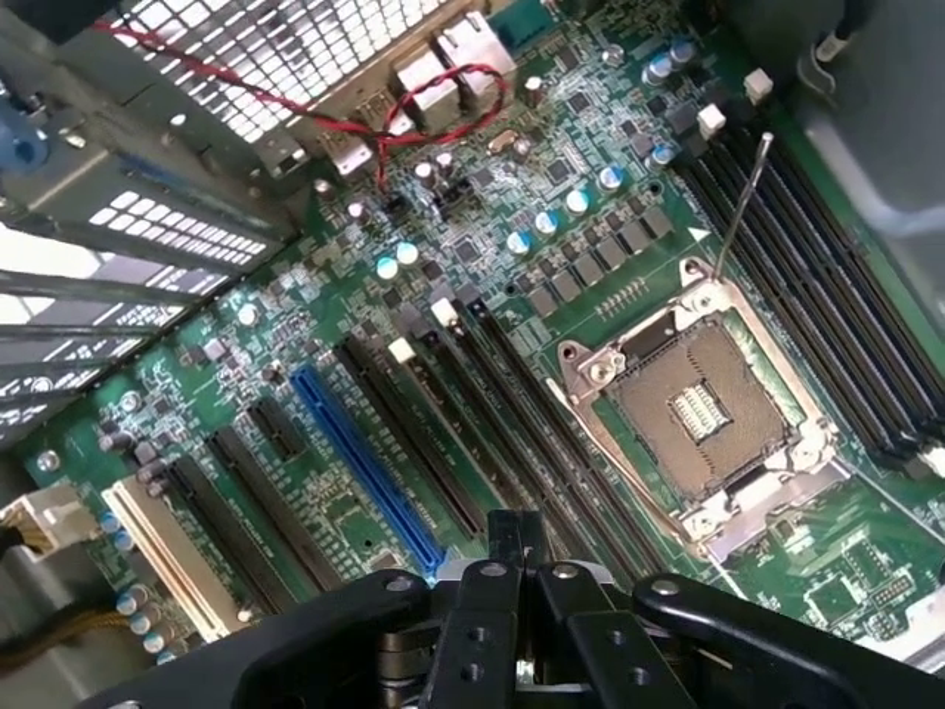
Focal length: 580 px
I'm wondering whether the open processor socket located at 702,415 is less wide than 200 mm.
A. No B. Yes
B. Yes

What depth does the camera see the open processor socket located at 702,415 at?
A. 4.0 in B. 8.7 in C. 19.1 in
B. 8.7 in

